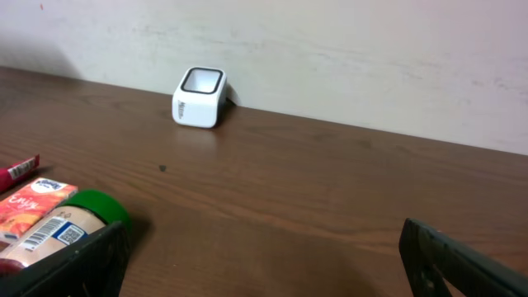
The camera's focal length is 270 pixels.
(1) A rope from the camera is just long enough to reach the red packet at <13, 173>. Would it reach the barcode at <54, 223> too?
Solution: Yes.
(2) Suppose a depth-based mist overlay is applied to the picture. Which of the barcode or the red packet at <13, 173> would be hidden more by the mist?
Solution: The red packet.
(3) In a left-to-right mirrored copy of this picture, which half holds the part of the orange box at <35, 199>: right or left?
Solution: Right.
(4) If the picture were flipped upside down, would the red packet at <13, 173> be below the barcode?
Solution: Yes.
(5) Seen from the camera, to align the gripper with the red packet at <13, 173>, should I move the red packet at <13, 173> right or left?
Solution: Right.
